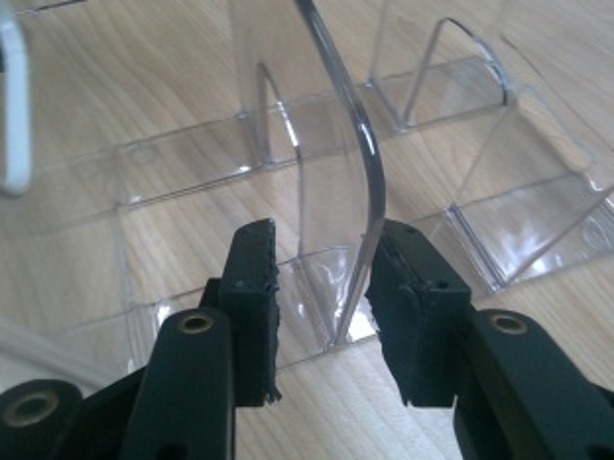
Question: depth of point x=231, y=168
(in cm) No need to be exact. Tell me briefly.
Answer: Looks like 23 cm.

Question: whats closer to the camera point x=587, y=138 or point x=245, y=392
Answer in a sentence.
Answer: That's point x=245, y=392.

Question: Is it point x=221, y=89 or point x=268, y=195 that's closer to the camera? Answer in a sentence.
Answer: Point x=268, y=195 is closer.

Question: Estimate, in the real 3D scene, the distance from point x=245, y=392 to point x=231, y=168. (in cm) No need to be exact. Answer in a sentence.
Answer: The distance is about 17 cm.

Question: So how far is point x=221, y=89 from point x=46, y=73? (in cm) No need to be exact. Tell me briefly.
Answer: Around 11 cm.

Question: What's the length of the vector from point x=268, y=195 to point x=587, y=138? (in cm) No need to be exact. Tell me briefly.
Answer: ~18 cm

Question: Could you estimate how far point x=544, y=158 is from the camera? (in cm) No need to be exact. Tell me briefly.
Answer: 24 cm.

